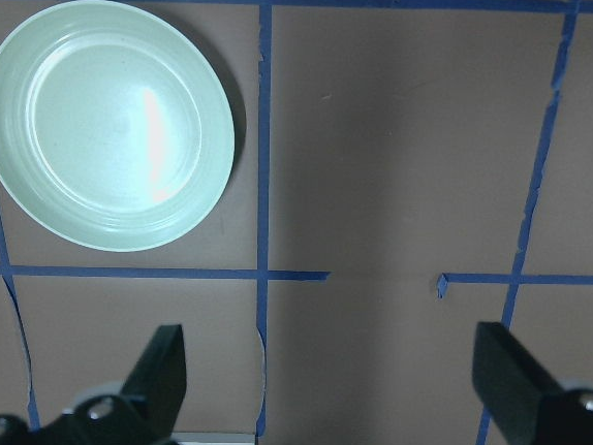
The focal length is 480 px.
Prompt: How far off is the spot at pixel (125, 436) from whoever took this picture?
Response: Somewhere near 9.0 cm.

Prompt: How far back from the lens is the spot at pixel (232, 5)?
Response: I'd estimate 37.1 cm.

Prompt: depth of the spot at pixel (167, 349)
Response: It's roughly 12.7 cm from the lens.

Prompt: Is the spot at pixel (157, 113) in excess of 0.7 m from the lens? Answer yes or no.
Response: no

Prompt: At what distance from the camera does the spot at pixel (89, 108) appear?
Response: Roughly 39.2 cm from the viewpoint.

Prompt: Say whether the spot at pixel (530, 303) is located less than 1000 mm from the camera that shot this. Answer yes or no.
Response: yes

